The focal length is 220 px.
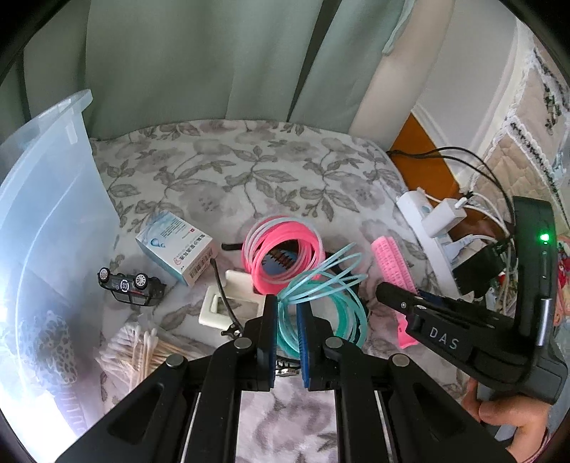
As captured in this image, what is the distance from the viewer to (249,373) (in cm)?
6.9

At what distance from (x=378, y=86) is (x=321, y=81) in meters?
0.12

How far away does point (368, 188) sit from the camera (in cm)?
30.9

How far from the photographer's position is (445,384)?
164 millimetres

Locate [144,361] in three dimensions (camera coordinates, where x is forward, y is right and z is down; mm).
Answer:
(126, -107, 90)

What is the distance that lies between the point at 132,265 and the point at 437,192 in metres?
0.42

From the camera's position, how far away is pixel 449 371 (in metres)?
0.17

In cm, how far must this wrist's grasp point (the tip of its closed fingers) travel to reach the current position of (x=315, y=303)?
8.1

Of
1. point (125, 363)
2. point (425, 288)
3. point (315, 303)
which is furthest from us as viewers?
point (425, 288)

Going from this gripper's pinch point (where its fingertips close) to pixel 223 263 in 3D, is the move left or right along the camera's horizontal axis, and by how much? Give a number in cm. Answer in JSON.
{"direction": "left", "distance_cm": 5.9}

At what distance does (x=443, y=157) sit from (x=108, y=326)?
0.45m

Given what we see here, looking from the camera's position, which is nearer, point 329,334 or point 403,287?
point 329,334

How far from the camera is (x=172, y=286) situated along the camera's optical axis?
188 millimetres

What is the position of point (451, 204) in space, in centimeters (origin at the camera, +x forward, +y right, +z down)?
(20.3, 20.2, -4.8)

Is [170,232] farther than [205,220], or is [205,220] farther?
[205,220]

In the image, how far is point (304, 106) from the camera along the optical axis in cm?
32.7

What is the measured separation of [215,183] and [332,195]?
0.509 feet

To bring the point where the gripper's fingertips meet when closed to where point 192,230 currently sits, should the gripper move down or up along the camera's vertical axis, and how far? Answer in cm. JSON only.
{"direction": "up", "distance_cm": 4.8}

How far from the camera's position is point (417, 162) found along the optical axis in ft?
1.01

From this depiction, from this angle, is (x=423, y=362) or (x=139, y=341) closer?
(x=139, y=341)

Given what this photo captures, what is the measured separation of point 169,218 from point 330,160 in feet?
0.84

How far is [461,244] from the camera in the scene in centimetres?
21.0

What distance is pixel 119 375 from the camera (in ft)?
0.41

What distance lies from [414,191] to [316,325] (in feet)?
0.94

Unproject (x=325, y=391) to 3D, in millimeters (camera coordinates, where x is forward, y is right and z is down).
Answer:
(158, 36, 129)

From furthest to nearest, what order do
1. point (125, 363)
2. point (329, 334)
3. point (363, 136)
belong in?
point (363, 136)
point (125, 363)
point (329, 334)

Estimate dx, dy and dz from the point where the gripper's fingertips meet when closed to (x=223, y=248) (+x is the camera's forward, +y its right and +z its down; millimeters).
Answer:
(88, -61, -31)
